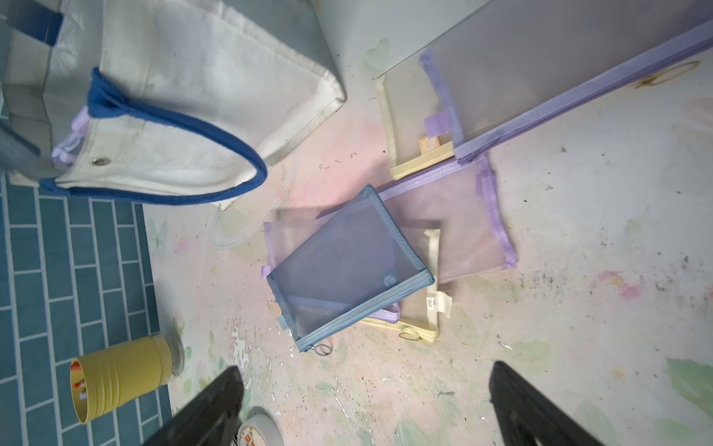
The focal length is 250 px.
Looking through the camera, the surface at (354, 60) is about 325 millimetres away.
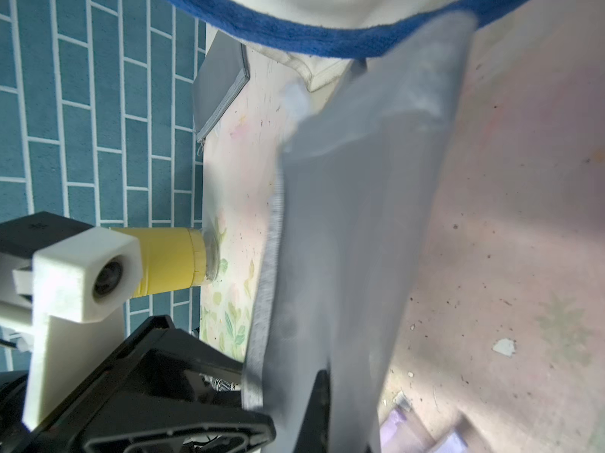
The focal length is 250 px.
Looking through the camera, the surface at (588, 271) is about 114 millimetres away.
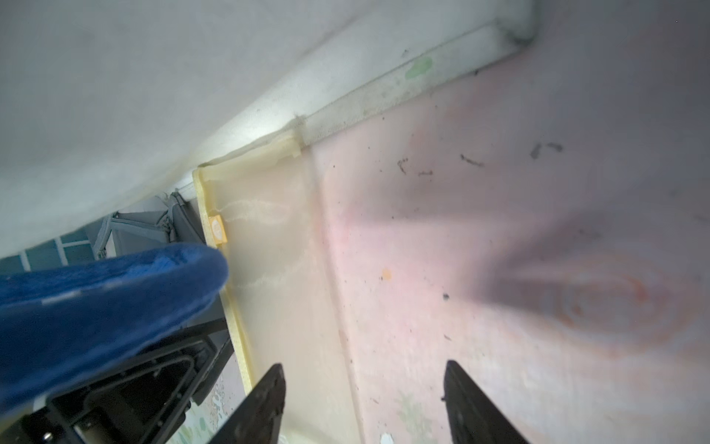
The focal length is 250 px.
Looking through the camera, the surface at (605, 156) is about 83 millimetres away.
